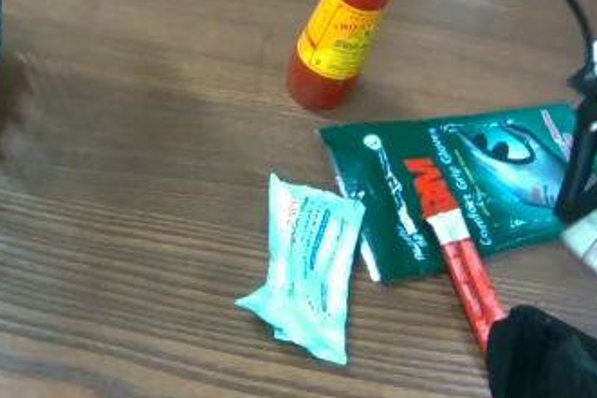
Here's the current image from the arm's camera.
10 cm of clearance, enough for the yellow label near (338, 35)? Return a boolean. true
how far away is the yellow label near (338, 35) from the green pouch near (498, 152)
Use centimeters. about 19.0 cm
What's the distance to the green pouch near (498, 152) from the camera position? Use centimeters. about 51.9 cm
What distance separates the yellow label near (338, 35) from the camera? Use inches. about 18.2 in
